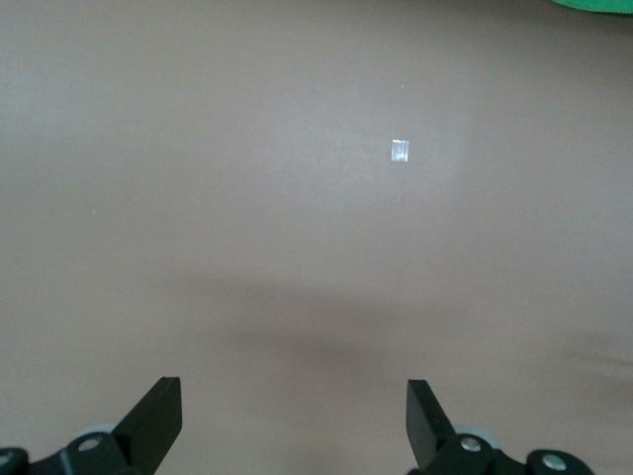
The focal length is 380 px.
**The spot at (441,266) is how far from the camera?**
About 58.2 centimetres.

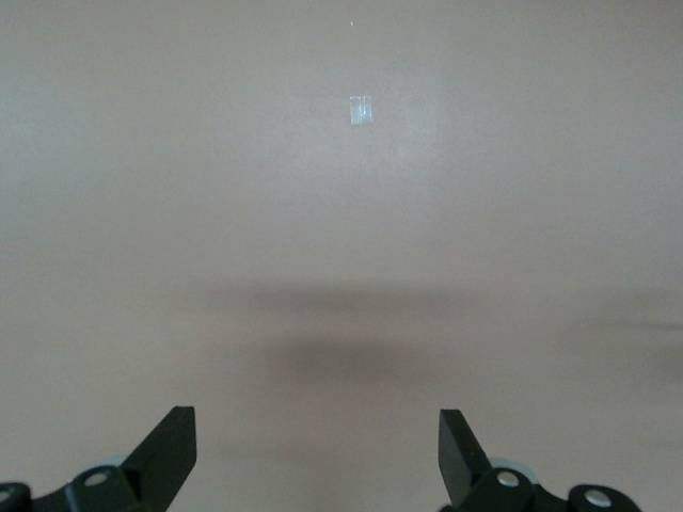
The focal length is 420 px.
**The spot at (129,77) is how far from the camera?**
About 47.4 centimetres.

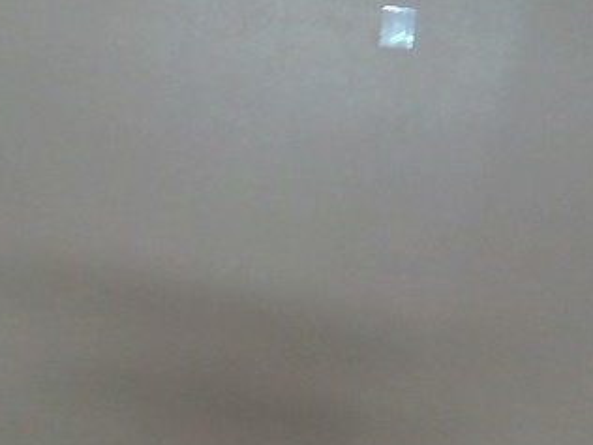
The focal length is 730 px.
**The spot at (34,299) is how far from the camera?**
About 58.1 centimetres.

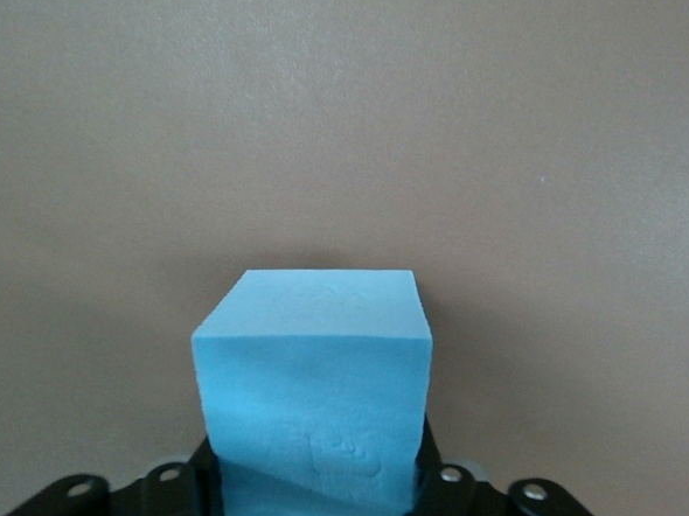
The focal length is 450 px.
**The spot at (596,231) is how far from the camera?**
About 19.7 centimetres.

